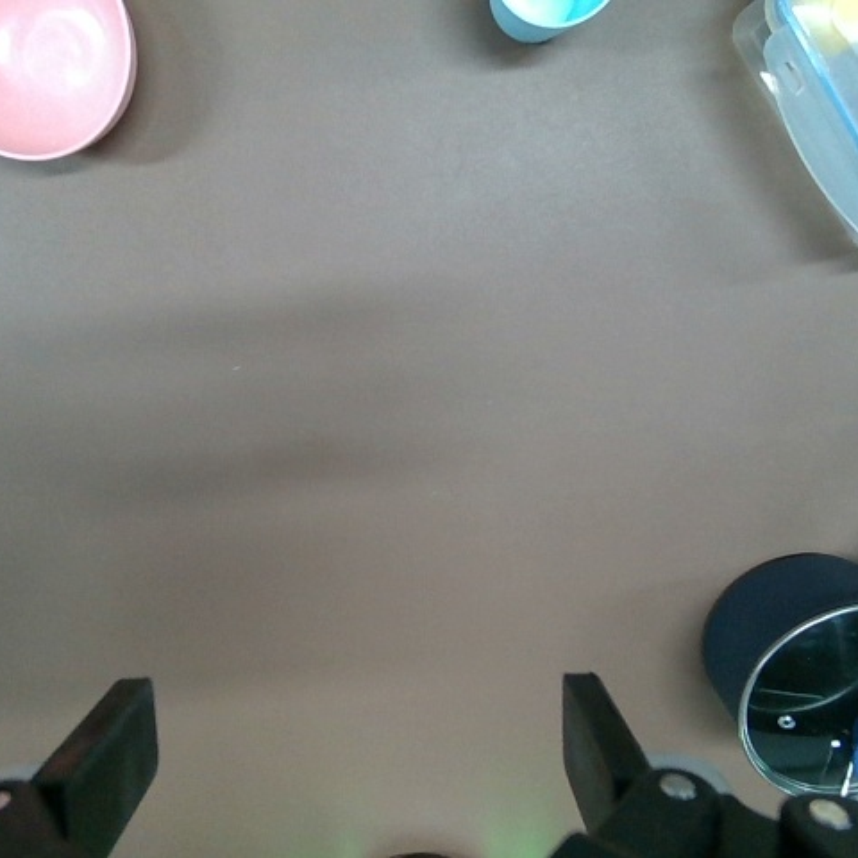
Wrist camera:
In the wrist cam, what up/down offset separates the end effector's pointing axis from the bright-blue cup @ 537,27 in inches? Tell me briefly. 10.5 inches up in the tool frame.
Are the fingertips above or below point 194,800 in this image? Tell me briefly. The fingertips appear above point 194,800 in the image.
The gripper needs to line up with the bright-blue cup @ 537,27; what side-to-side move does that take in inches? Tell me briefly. Roughly 3.5 inches right for the bright-blue cup @ 537,27.
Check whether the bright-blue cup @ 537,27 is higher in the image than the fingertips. Yes.
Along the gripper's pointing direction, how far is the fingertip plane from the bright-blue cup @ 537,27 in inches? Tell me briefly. Close to 10.6 inches.
